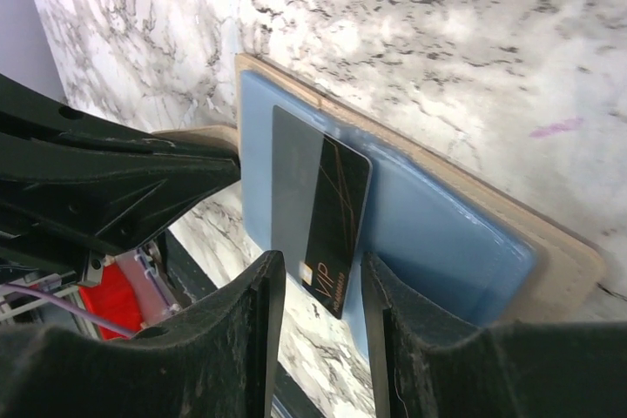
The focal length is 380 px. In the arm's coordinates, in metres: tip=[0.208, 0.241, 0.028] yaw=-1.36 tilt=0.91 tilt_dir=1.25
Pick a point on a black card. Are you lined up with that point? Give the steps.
Black card: pixel (321, 170)
Going straight down, the gripper lands at: (339, 250)
Gap right in the image ~ -0.009 m
Gap up in the image ~ 0.033 m
Image right, in the arm's axes = (cos(yaw), sin(yaw)) = (cos(-1.36), sin(-1.36)) = (0.209, -0.978)
Image up, in the arm's axes = (-sin(yaw), cos(yaw)) = (0.978, 0.209)
Move = gap right * image right + gap up * image up = -0.009 * (0.209, -0.978) + 0.033 * (0.978, 0.209) = (0.030, 0.016) m
Target = tip + move = (0.208, 0.241) + (0.030, 0.016) = (0.238, 0.257) m
Length of the move = sqrt(0.030**2 + 0.016**2) = 0.034 m
Lined up (within 0.02 m)? 0.034 >= 0.02, so no
